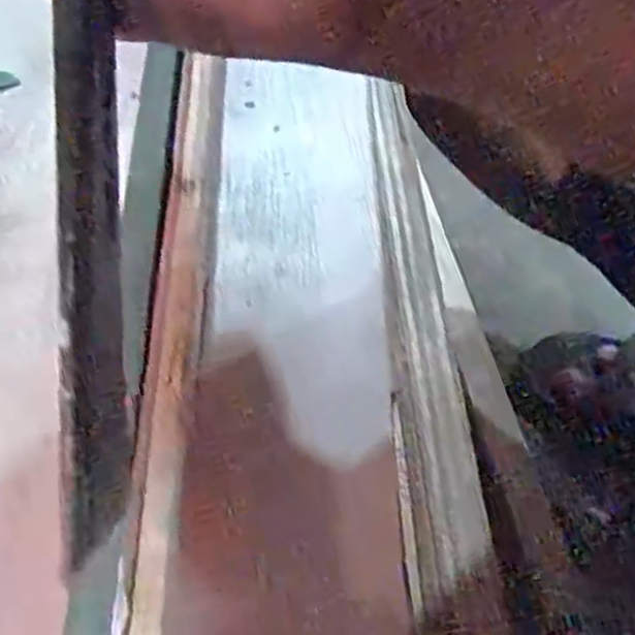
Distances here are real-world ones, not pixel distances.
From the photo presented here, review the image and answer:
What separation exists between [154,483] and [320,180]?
0.11 meters

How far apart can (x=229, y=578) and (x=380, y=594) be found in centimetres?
3.7

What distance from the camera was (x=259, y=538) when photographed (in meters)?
0.20

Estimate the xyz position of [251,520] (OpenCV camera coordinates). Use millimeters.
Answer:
(-17, 52, 197)

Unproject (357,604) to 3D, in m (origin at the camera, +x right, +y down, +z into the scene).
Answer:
(0.010, 0.069, 0.190)

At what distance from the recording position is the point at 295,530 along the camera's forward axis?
0.651ft

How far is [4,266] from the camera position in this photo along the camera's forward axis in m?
0.22

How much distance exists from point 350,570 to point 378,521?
0.01 m

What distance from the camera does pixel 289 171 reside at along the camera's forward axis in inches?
8.95

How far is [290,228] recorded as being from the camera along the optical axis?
0.23 metres

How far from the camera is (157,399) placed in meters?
0.17

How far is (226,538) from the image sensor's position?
19.3 cm

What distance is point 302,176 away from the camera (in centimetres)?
22.8

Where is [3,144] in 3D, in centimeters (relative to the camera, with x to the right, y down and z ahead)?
(-10.1, -5.6, 24.0)

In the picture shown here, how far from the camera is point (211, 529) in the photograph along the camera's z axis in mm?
194
